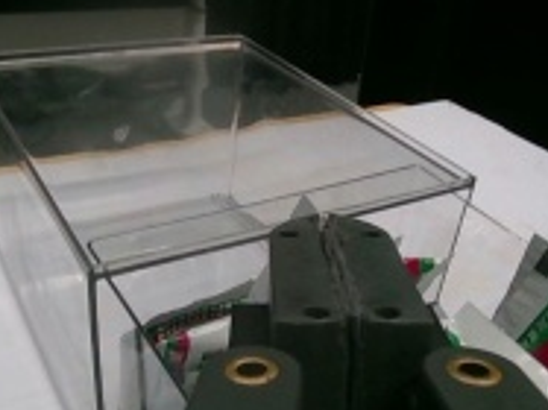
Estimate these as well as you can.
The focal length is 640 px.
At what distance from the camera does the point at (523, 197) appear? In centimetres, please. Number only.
49

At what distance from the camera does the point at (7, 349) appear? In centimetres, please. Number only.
29

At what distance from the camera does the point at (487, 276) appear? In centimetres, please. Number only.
25

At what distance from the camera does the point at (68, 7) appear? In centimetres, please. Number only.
177

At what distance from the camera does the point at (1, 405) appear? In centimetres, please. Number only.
27

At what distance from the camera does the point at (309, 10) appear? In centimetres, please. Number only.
227

